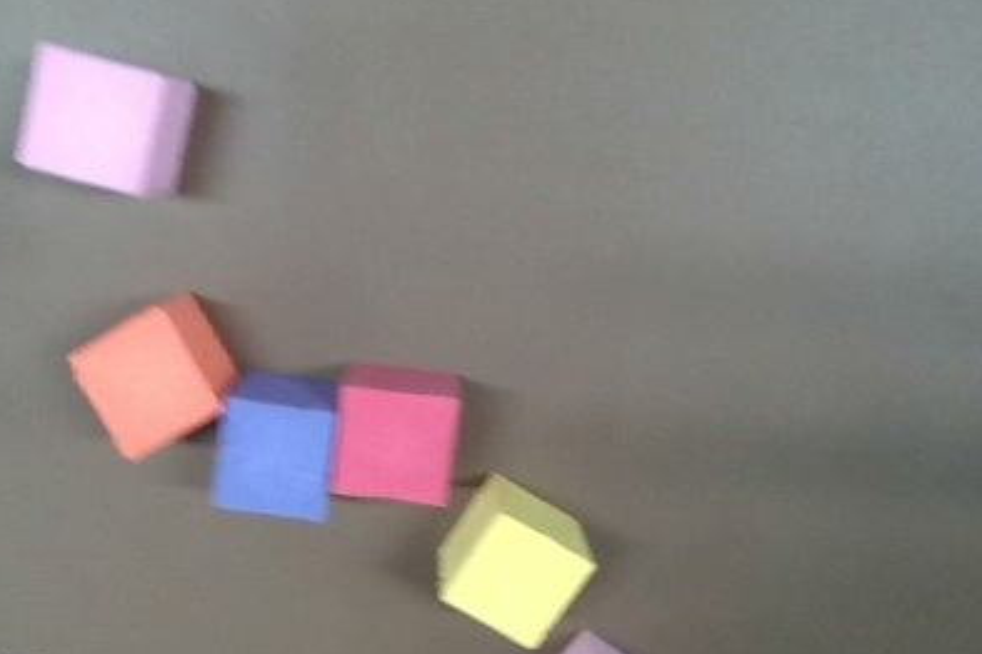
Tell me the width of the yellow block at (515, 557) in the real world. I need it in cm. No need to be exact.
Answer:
8 cm
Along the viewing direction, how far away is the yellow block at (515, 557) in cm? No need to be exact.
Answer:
51 cm
